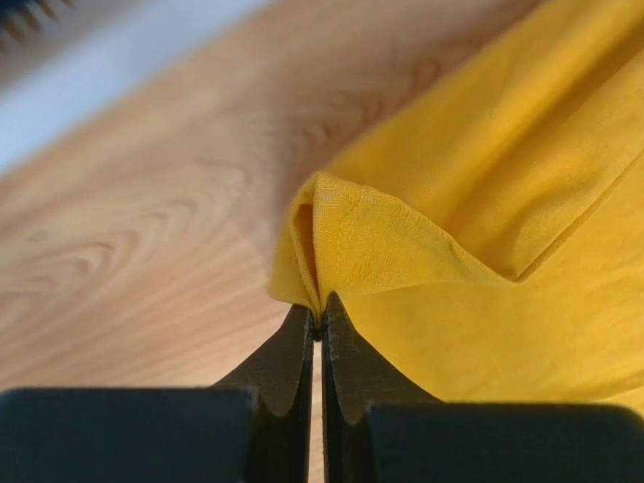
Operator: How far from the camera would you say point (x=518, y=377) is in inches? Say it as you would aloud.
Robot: eleven inches
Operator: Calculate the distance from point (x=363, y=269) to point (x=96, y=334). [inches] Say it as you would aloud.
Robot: seven inches
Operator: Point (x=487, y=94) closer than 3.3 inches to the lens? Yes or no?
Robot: no
